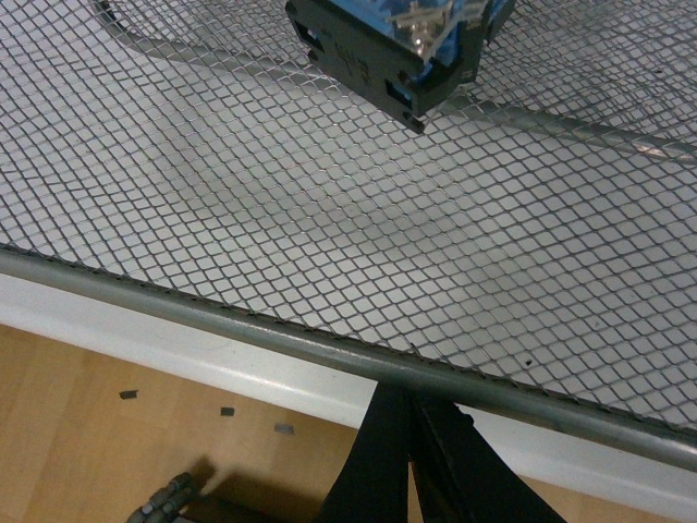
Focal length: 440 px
How much distance separates the camera from pixel <92, 427>? A rough figure will do. Say it as you would aloud.
=> Eighty-eight centimetres
How far does pixel <403, 61> lie from the point of view of this shot? A rough figure will do. Say it as you would aloud.
=> Eight centimetres
Of pixel <286, 326> and pixel <671, 500>, which sits deeper in the scene?
=> Pixel <671, 500>
